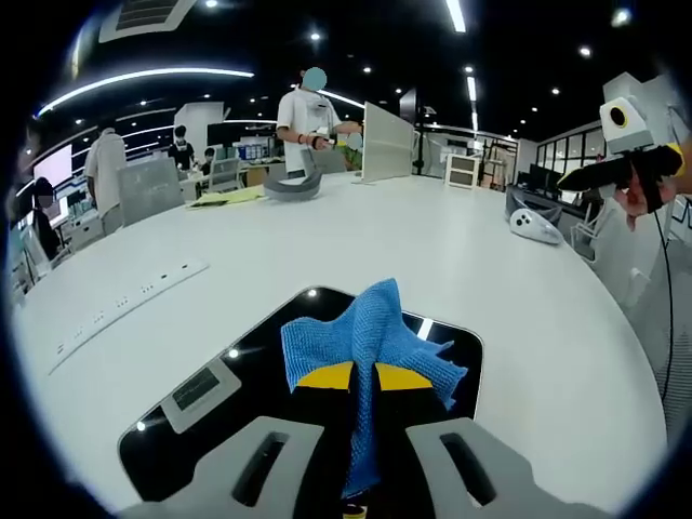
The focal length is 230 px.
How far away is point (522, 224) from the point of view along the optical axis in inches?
15.82

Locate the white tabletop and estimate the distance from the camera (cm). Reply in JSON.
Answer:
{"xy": [454, 249], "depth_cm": 31.9}

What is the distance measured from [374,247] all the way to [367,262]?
49mm

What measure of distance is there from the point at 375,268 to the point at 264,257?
0.139 metres

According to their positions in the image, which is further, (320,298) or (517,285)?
(517,285)

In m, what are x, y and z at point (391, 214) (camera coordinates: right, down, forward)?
(0.071, -0.106, 0.470)

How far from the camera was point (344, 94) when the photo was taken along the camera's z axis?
4.469m

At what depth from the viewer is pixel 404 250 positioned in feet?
1.005

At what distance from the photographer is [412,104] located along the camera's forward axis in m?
1.480

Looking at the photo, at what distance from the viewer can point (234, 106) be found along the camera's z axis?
172.56 inches

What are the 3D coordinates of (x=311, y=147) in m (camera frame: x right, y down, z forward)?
(-0.288, -0.730, 1.270)

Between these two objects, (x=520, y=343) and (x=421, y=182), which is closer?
(x=520, y=343)

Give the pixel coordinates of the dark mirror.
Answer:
[260, 368]

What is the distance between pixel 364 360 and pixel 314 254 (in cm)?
18.9

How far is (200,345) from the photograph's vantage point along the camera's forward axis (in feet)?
0.446

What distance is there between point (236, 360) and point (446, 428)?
13.0 cm

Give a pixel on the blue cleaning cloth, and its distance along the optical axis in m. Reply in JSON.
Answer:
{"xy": [368, 346], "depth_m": 0.123}

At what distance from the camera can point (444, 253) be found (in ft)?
0.992

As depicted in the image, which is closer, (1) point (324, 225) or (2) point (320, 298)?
(2) point (320, 298)

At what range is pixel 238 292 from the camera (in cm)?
20.2
